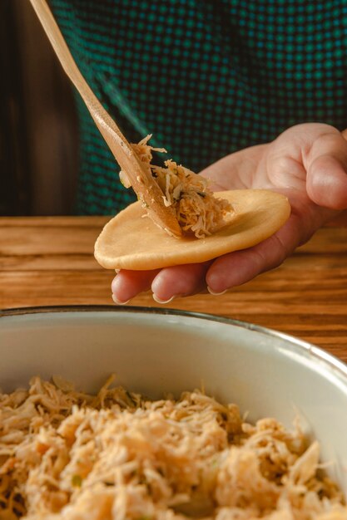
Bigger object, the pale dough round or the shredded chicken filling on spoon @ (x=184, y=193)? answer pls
The pale dough round.
